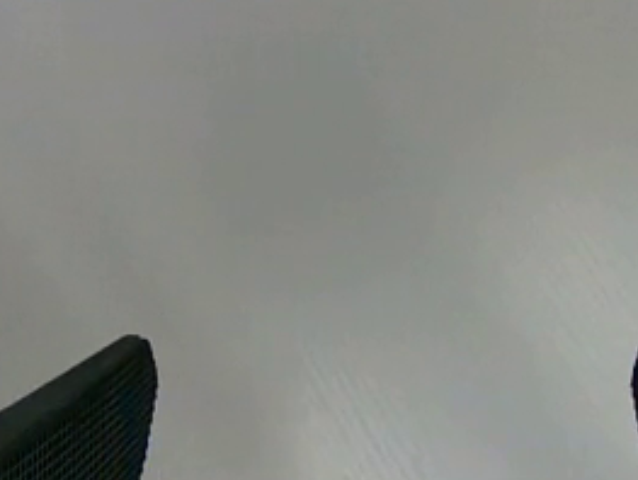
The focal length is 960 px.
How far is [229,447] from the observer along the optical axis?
0.385m

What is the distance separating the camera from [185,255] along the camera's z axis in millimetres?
394

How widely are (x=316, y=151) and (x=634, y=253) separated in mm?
149

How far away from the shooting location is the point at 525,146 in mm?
417

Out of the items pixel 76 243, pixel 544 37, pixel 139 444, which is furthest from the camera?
pixel 544 37

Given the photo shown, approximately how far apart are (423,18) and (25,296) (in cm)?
20.4

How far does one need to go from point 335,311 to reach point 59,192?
12.1cm

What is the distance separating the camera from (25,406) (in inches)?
4.42

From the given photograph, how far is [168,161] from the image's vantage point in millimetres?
399

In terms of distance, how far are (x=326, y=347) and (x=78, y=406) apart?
28.3 cm

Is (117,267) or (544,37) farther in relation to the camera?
(544,37)

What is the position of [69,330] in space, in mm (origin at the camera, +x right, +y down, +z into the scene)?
(-97, 36, 385)

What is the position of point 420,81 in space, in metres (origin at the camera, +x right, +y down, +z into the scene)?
(0.045, -0.069, 0.416)

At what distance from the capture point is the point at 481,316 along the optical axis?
0.404m

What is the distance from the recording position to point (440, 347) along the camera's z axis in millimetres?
400

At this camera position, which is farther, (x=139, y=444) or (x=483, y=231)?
(x=483, y=231)

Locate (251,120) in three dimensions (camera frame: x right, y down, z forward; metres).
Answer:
(-0.028, -0.050, 0.405)

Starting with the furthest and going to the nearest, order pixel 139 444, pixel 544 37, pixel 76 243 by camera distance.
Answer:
pixel 544 37
pixel 76 243
pixel 139 444

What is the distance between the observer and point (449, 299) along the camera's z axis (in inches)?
15.89

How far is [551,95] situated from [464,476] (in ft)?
0.564

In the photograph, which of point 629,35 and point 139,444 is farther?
point 629,35

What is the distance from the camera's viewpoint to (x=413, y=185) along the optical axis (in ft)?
1.341

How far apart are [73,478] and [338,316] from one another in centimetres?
28.7
